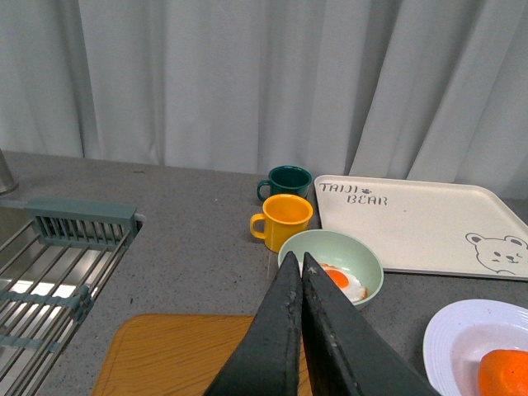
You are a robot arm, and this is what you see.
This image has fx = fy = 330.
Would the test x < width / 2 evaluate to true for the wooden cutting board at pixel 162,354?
Yes.

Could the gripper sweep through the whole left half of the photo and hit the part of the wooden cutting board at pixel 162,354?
Yes.

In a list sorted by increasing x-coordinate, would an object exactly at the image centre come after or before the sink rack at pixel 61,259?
After.

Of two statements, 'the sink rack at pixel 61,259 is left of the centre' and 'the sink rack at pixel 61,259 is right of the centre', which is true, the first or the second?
The first.

